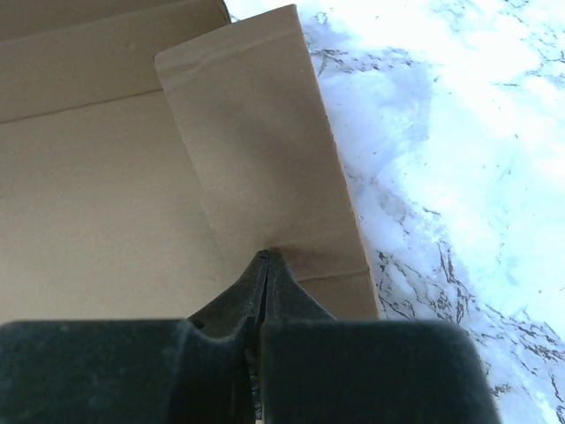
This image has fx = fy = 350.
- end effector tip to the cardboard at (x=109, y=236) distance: 11.5 cm.
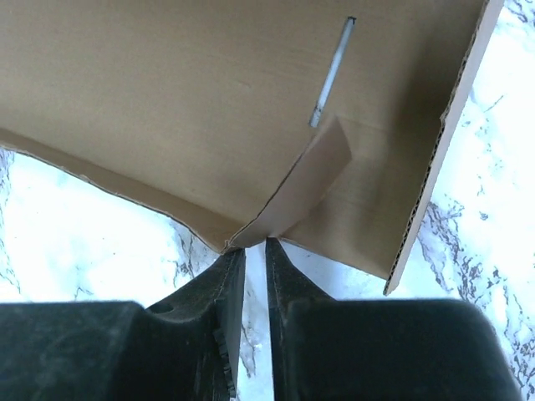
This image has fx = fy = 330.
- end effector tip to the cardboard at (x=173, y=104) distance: 9.5 cm.
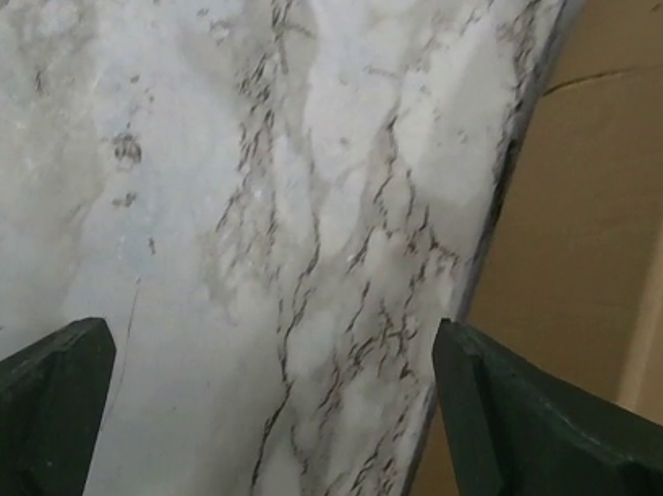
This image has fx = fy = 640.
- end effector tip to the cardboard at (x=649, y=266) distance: 10.1 cm.
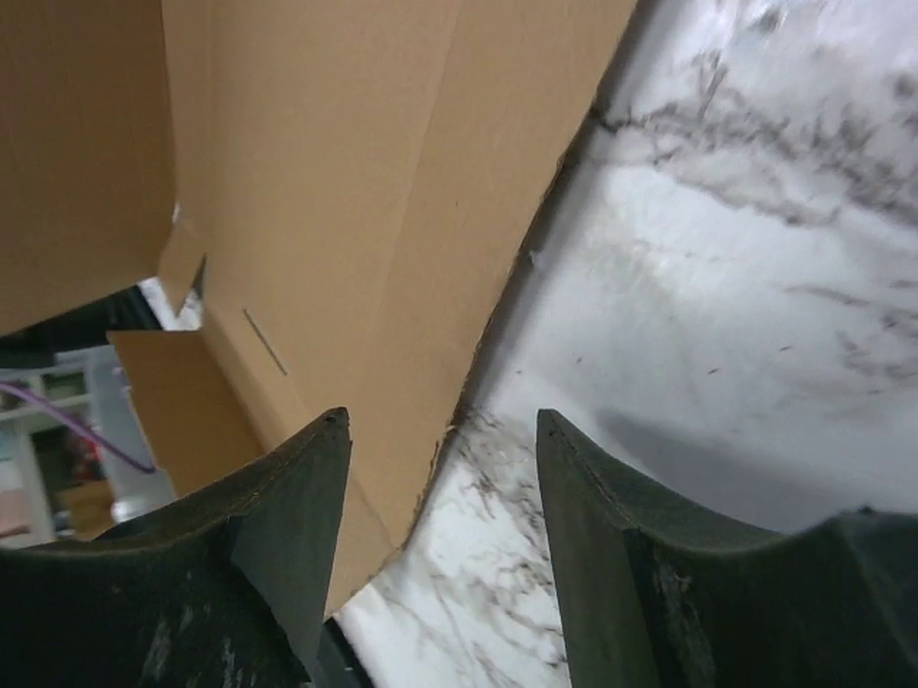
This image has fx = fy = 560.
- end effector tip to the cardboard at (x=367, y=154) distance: 11.2 cm.
